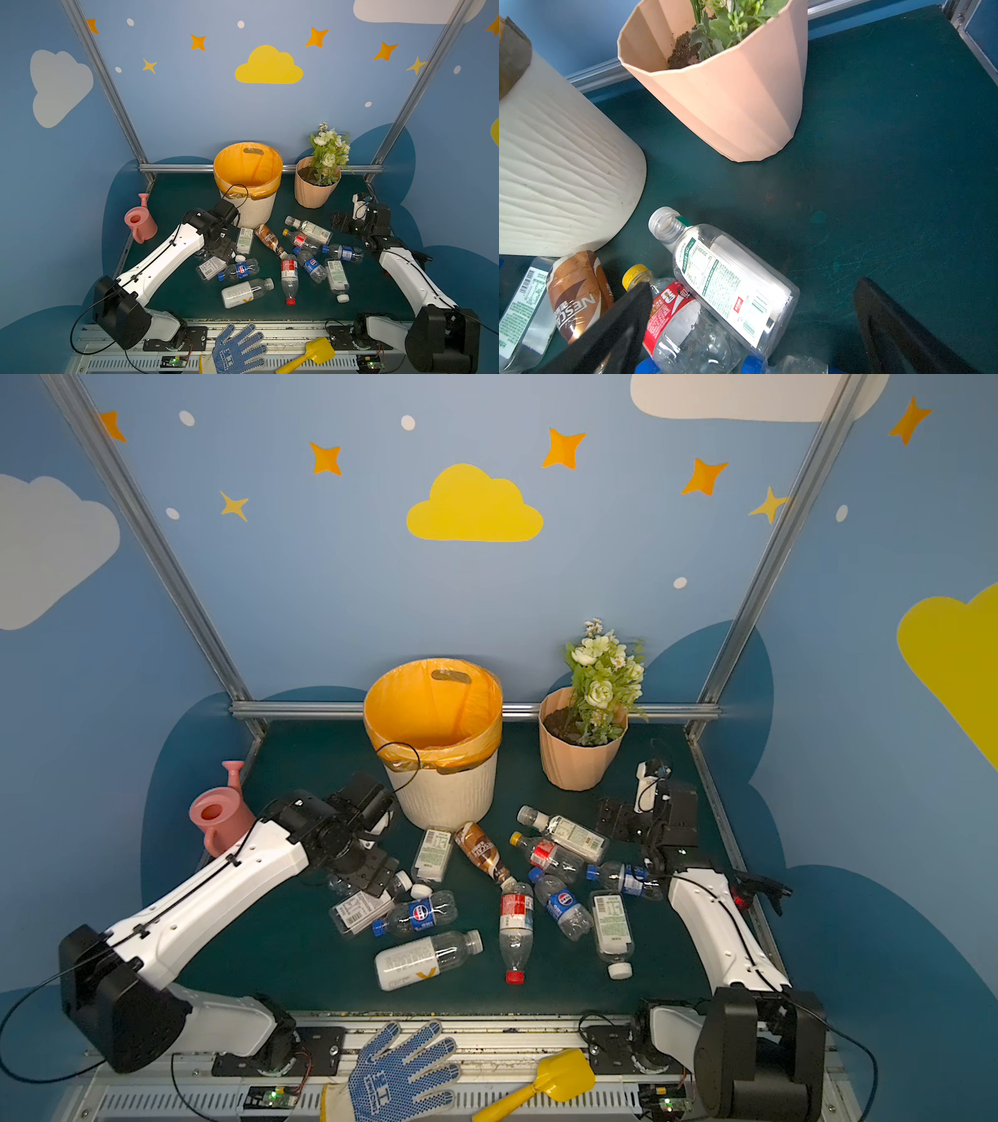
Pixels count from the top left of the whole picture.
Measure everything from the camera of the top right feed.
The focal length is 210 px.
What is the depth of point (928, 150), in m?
0.253
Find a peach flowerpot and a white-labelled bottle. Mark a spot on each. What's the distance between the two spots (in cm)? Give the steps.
Peach flowerpot: at (731, 97), depth ≈ 18.6 cm
White-labelled bottle: at (731, 281), depth ≈ 19.7 cm
Difference in the image plane ≈ 15.8 cm
Depth difference = 19.7 − 18.6 = 1.1 cm
Straight-line distance = √(difference in the image plane² + depth difference²) = √(15.8² + 1.1²) = 15.8 cm
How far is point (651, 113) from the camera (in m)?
0.452
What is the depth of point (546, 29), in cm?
39.1
